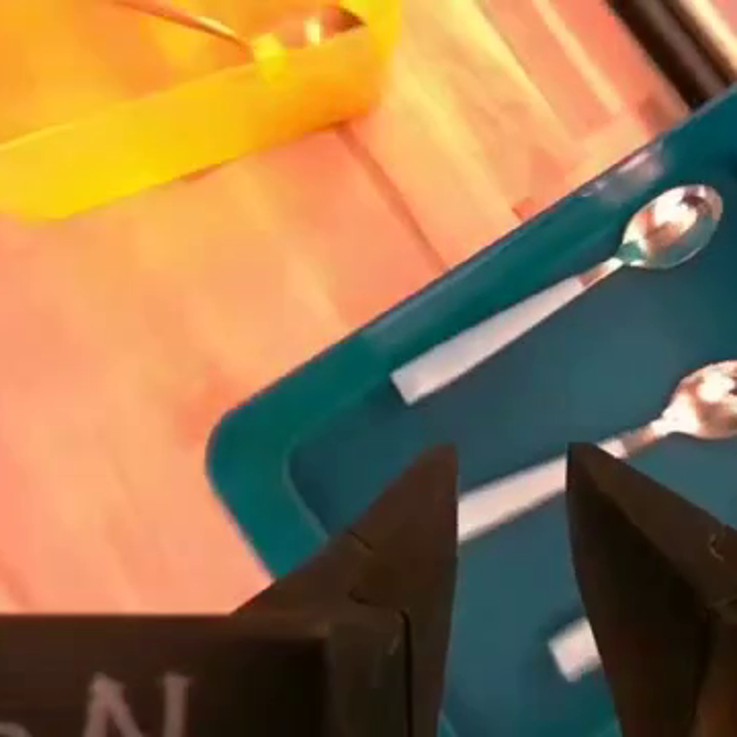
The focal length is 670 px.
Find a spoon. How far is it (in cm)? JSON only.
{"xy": [674, 224], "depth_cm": 27.7}
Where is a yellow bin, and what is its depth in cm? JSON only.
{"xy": [41, 105], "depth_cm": 28.5}
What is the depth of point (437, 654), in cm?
7.7
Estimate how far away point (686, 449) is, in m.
0.28
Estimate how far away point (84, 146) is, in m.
0.23
